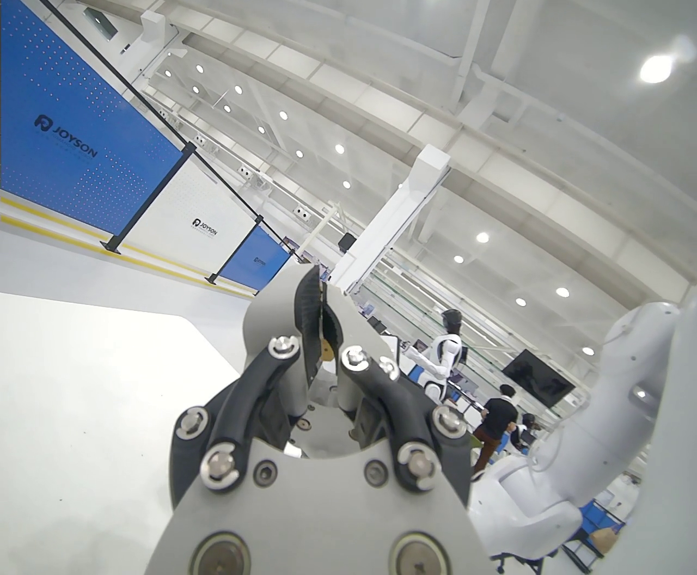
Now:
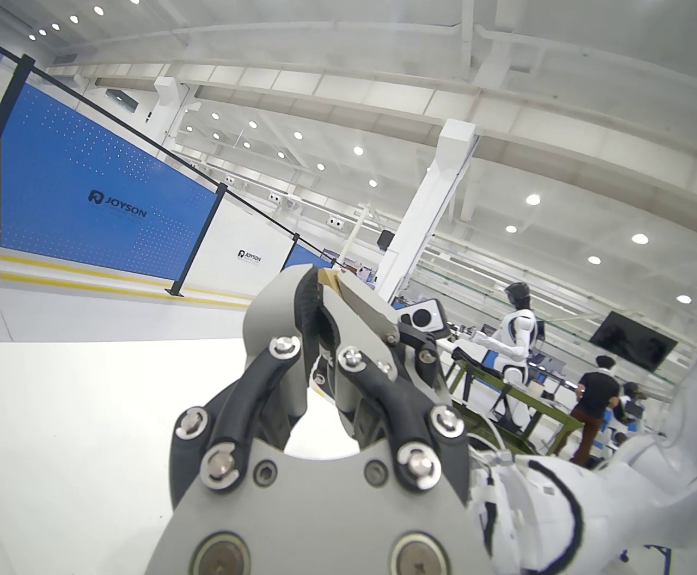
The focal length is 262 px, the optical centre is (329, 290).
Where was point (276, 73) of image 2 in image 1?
[275, 46]
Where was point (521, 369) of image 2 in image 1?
[441, 386]
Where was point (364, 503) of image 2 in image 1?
on the gripper
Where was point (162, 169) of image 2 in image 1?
[126, 109]
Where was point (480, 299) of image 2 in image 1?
[419, 316]
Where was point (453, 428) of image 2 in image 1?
on the gripper
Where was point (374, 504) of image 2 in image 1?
on the gripper
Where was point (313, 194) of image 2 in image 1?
[286, 179]
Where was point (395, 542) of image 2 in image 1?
on the gripper
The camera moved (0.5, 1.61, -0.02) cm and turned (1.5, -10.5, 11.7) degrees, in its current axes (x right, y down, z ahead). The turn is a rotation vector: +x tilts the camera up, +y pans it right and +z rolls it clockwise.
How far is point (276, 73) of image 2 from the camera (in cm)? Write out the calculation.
In image 1: (275, 46)
Lens distortion: too large to triangulate
Depth: about 544.8 cm
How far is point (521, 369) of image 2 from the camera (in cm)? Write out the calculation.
In image 1: (441, 386)
Lens distortion: too large to triangulate
Depth: about 206.0 cm
